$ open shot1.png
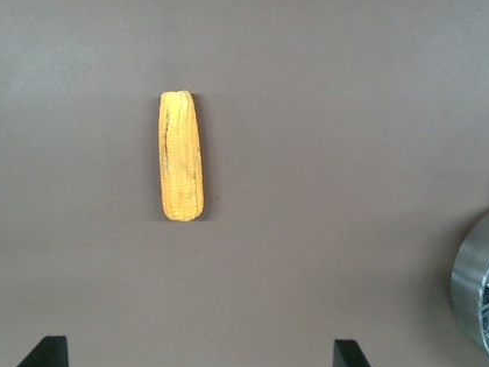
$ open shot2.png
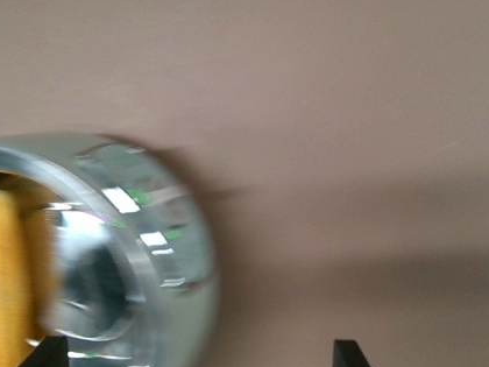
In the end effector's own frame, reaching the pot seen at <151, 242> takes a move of 0.04 m to the left, 0.01 m up and 0.13 m forward.
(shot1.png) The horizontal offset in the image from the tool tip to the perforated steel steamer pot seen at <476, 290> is 0.29 m to the right.
